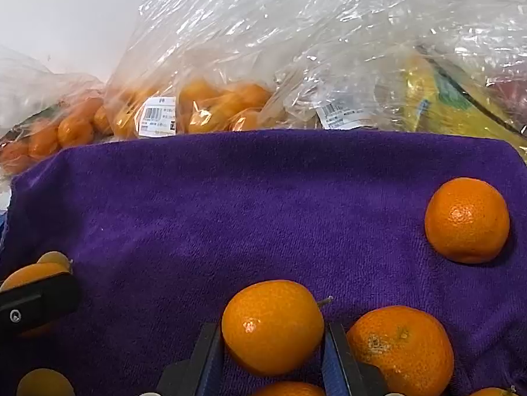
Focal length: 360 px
The estimated distance from the towel at [266, 218] to the round mandarin at [273, 326] is 11.0 cm.
The estimated width of the round mandarin is 3.2 cm.
From the camera's viewpoint, the farther of the towel and the round mandarin is the towel.
